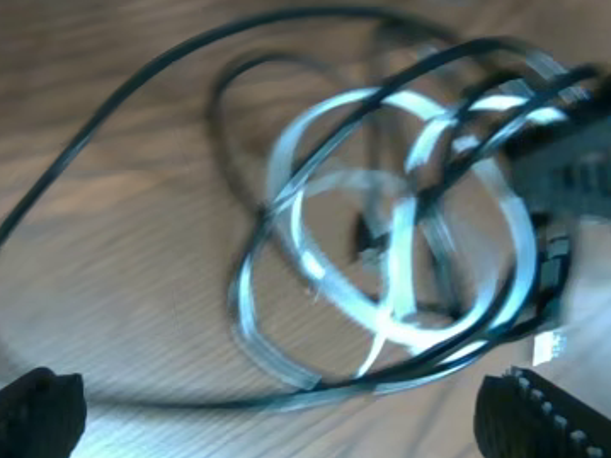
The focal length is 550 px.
Between pixel <239, 387> and pixel <588, 254>, the one lying at greater depth is pixel <588, 254>.
A straight line from pixel <239, 387> to pixel <67, 75> would be 7.0 inches long.
Compared with pixel <67, 75>, pixel <378, 34> is farther from the lens by 4.0 inches.
In camera coordinates, pixel <125, 164> has a depth of 10.5 inches.
